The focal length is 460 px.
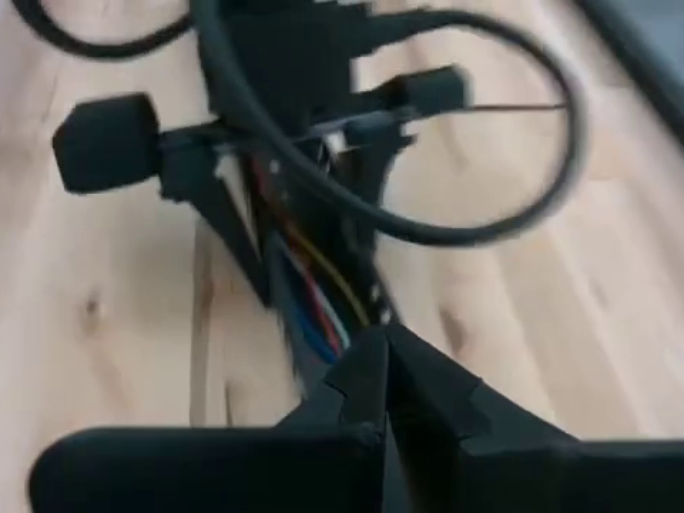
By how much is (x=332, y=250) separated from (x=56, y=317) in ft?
0.483

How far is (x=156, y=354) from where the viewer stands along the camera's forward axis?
0.750 feet

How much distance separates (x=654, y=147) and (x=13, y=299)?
45.5 cm

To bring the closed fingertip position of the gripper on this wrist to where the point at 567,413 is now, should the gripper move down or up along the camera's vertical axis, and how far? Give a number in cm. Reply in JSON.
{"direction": "down", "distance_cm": 6.1}

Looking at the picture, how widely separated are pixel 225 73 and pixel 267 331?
0.136m

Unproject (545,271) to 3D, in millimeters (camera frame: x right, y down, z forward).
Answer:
(125, 9, 282)

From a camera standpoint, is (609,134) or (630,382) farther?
(609,134)

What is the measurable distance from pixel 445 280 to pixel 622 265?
119 mm

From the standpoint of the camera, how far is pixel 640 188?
0.334 meters

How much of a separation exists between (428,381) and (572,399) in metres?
0.200

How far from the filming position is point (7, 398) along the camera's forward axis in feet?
0.687

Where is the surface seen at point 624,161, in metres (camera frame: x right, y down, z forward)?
(0.218, -0.073, 0.351)

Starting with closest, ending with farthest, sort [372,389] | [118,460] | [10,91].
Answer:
[118,460], [372,389], [10,91]

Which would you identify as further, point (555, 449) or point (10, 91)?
point (10, 91)

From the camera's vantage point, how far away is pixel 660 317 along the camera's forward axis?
270 mm

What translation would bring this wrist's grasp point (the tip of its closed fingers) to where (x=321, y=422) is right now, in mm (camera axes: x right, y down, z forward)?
(-13, 3, -50)

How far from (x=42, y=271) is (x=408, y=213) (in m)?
0.217

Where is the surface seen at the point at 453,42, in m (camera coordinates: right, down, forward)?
(0.104, -0.199, 0.424)

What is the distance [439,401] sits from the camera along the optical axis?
6.6 cm

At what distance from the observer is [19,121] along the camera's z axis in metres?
0.314

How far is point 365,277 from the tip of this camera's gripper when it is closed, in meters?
0.127

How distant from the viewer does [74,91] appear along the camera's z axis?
13.17 inches

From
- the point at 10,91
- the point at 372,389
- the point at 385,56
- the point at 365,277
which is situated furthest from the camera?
the point at 385,56

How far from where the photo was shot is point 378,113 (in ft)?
0.725

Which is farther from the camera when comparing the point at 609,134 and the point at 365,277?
the point at 609,134

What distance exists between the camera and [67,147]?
0.181 metres

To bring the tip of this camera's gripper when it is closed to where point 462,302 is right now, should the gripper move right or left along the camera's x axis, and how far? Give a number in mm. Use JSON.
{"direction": "right", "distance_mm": 59}
